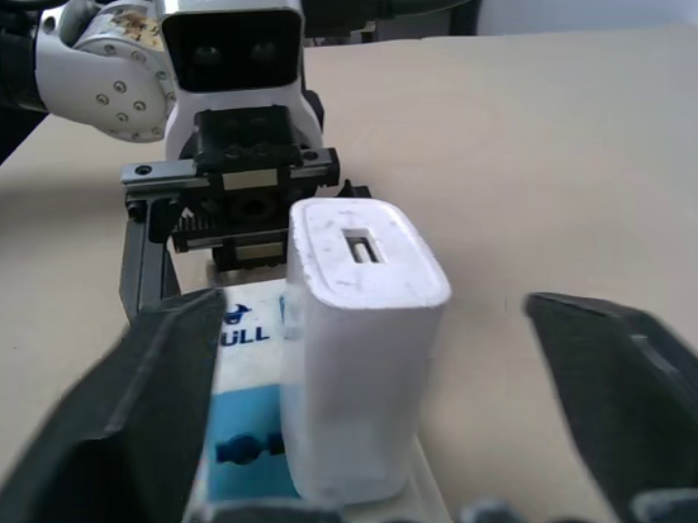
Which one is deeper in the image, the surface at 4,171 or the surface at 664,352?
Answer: surface at 4,171
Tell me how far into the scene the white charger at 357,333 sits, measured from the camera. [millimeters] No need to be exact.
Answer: 81
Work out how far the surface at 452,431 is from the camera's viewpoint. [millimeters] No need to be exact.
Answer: 156
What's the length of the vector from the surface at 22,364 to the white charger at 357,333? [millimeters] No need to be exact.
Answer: 157
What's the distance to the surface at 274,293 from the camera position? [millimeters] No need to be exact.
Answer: 150
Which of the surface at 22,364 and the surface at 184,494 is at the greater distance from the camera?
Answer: surface at 22,364
